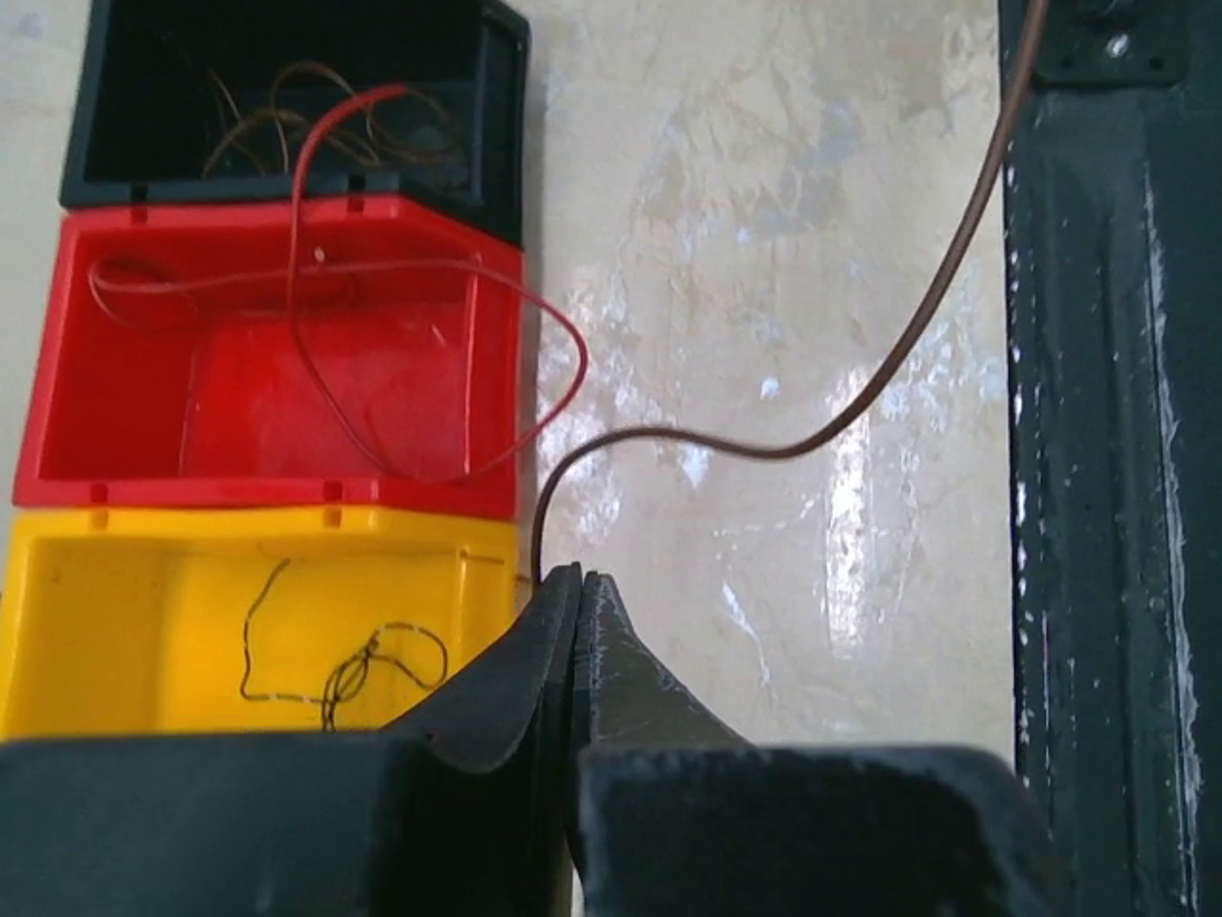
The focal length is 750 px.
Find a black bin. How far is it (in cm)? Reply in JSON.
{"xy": [180, 71], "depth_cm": 35.2}
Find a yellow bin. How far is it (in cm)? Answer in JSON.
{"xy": [149, 619], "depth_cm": 32.6}
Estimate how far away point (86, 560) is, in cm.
29.0
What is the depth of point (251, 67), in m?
0.369
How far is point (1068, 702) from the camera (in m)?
0.306
